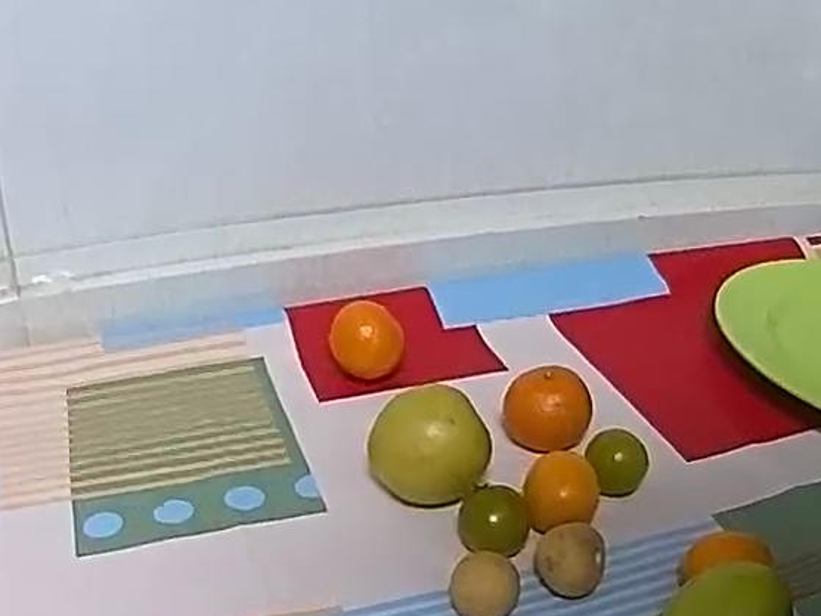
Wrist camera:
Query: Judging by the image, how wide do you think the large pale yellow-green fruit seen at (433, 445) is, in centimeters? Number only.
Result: 5
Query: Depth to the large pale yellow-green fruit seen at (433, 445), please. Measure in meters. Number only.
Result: 0.36
